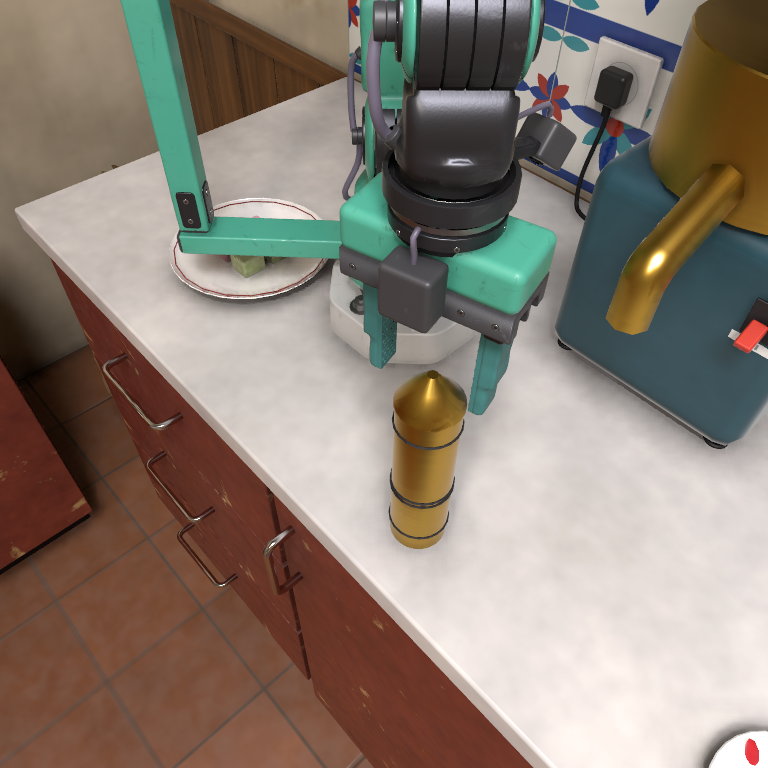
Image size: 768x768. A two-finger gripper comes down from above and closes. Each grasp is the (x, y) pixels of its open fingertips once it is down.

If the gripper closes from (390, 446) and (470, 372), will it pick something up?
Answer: Yes

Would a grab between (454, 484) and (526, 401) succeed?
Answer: No

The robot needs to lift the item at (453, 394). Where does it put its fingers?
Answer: [[378, 407], [481, 413]]

